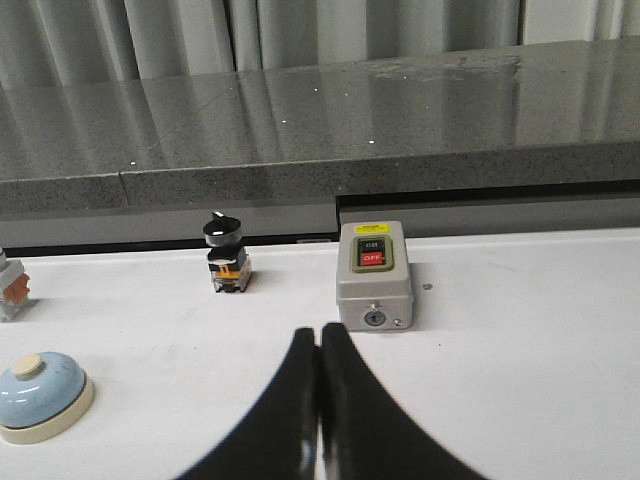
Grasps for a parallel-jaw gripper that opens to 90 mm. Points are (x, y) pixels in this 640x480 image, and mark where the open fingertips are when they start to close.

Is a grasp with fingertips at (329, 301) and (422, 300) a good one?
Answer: Yes

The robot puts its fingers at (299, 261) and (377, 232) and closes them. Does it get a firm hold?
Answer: No

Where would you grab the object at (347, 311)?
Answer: [[328, 280], [420, 276]]

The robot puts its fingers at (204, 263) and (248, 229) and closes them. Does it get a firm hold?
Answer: Yes

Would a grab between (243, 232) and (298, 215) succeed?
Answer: No

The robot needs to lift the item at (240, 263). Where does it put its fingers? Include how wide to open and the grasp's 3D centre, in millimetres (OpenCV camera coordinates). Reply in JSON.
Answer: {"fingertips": [[195, 252], [256, 239]], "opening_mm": 57, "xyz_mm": [-84, 16, 458]}

